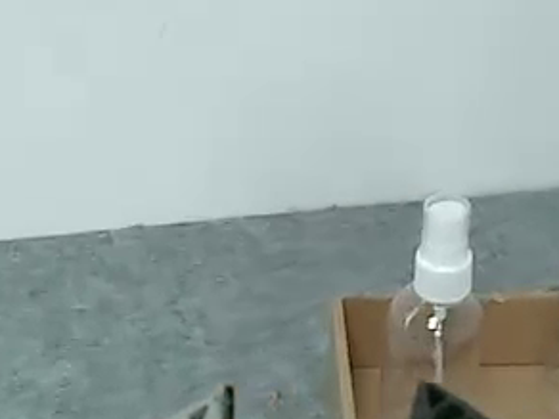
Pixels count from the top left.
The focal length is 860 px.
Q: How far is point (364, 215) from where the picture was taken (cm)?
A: 61cm
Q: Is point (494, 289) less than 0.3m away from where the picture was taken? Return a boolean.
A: false
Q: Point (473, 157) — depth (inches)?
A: 26in
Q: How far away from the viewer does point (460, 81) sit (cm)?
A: 61cm
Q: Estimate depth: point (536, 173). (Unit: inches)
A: 26in
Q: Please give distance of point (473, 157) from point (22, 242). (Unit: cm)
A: 33cm
